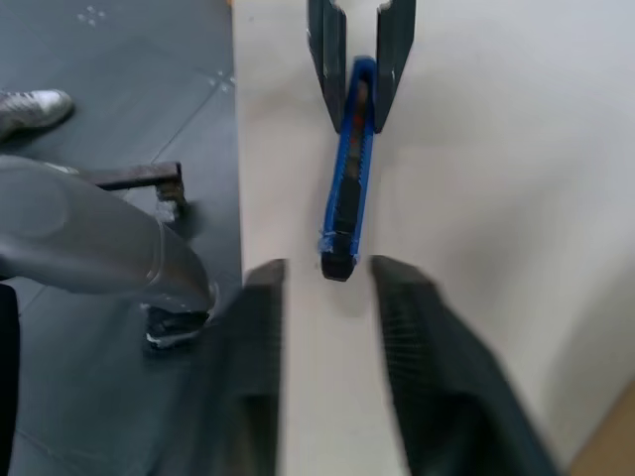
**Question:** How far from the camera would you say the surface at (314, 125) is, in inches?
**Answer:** Approximately 7.4 inches.

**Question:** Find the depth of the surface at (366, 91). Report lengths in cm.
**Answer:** Approximately 17.8 centimetres.

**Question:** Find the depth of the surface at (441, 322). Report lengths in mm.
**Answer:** Approximately 69 millimetres.

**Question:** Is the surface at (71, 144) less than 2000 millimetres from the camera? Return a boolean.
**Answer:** True

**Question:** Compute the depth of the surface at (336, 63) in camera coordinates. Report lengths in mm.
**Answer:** Approximately 158 millimetres.

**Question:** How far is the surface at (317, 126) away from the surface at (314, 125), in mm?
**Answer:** Approximately 2 millimetres.

